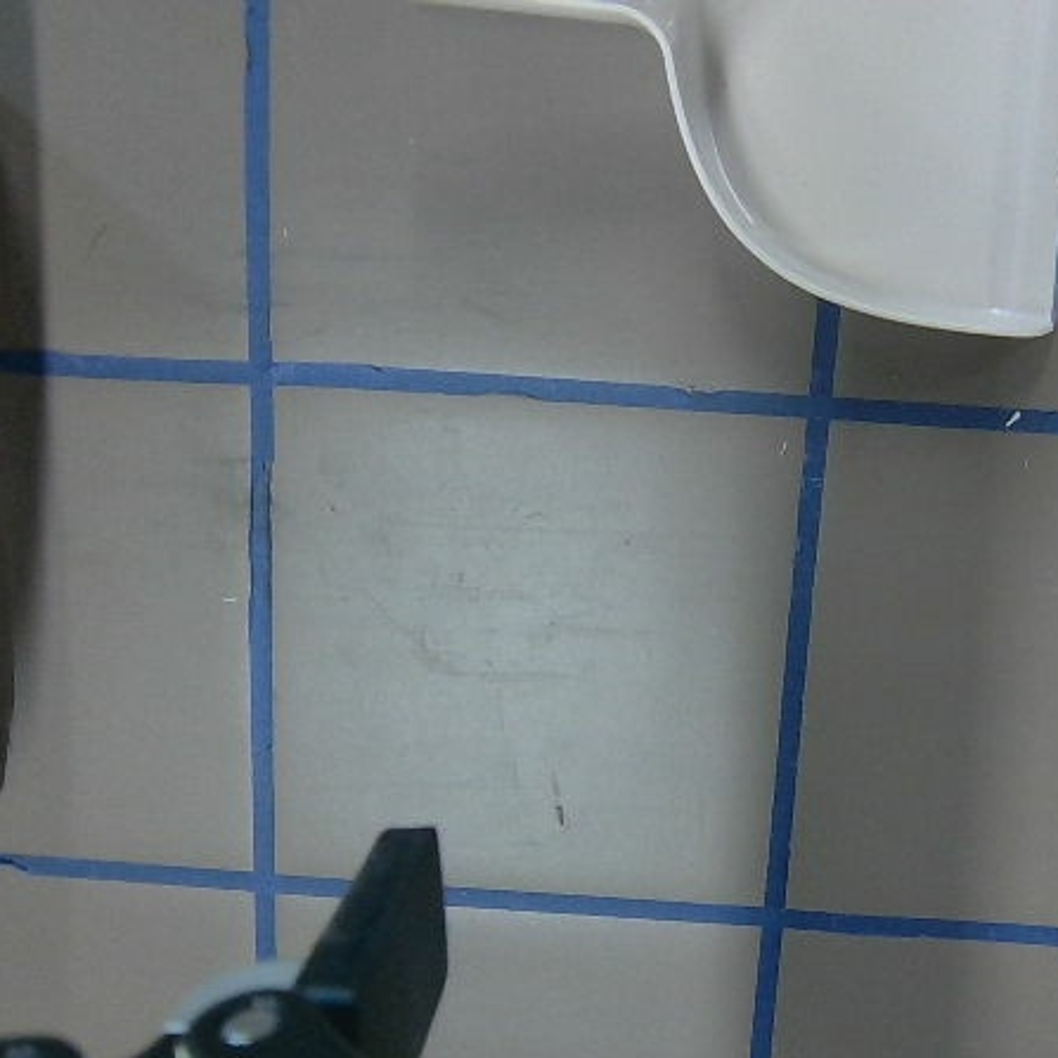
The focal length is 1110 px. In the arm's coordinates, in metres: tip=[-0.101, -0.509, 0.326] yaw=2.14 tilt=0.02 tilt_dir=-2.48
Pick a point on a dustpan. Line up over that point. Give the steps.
Dustpan: at (886, 143)
Going straight down, the gripper lands at: (739, 518)
Gap right in the image ≈ 0.059 m
Gap up in the image ≈ 0.152 m
Image right, in the arm's axes = (cos(yaw), sin(yaw)) = (cos(2.14), sin(2.14)) = (-0.539, 0.842)
Image up, in the arm's axes = (-sin(yaw), cos(yaw)) = (-0.842, -0.539)
Move = gap right × image right + gap up × image up = 0.059 × (-0.539, 0.842) + 0.152 × (-0.842, -0.539) = (-0.160, -0.032) m
Goal = tip + move = (-0.101, -0.509) + (-0.160, -0.032) = (-0.261, -0.541) m
Length of the move = √((-0.160)² + (-0.032)²) = 0.163 m
Already lined up (within 0.02 m)? 0.163 ≥ 0.02, so no
